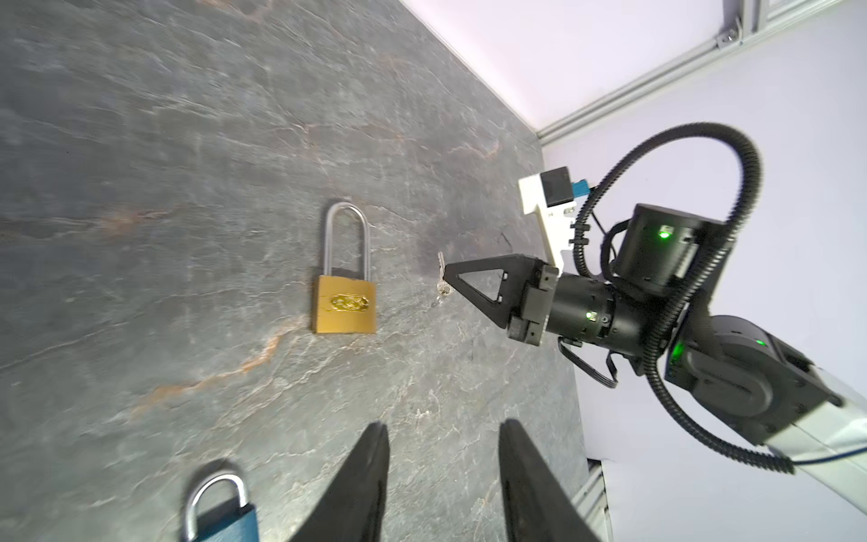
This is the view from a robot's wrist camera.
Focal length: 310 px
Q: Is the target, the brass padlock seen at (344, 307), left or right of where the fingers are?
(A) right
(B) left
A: (B)
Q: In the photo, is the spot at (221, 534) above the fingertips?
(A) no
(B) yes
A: (A)
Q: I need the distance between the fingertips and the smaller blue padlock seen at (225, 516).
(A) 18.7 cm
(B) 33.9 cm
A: (A)
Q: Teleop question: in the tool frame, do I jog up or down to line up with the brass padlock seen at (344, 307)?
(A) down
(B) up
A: (A)
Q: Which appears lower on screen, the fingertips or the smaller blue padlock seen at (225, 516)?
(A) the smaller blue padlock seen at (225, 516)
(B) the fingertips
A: (A)
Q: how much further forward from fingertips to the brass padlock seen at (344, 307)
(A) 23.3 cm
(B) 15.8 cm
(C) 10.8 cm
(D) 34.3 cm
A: (B)
